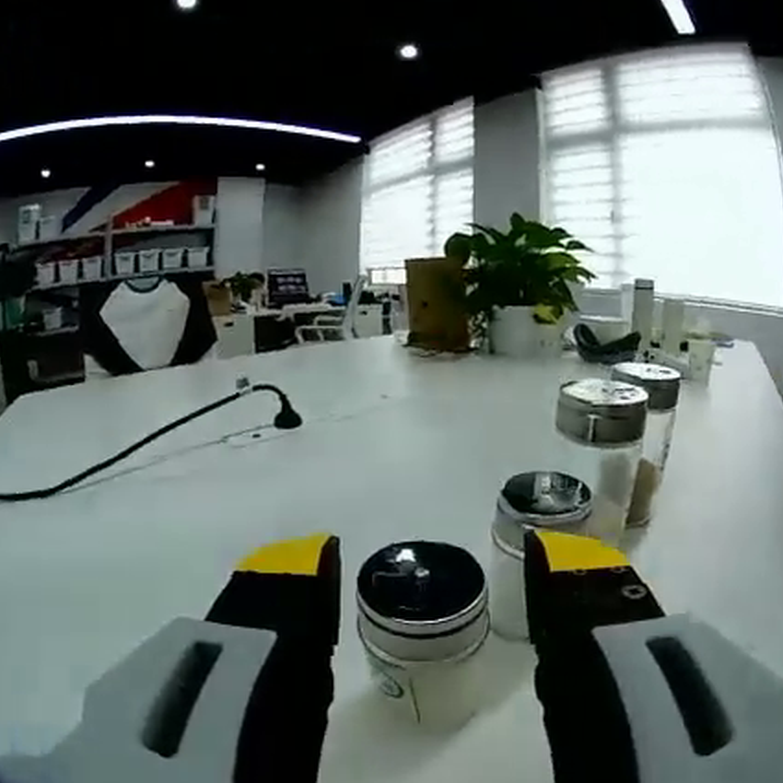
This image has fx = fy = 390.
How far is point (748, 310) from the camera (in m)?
1.65
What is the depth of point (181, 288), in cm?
103.3
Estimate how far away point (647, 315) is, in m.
1.01
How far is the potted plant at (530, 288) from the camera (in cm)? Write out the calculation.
Real size ≈ 33.3 cm
Edge pixels: (508, 228), (554, 352)
Apparent size = √((554 - 508)² + (352 - 228)²) = 132 px
Depth = focal length · real size / apparent size = 390 · 33.3 / 132 = 98.4 cm
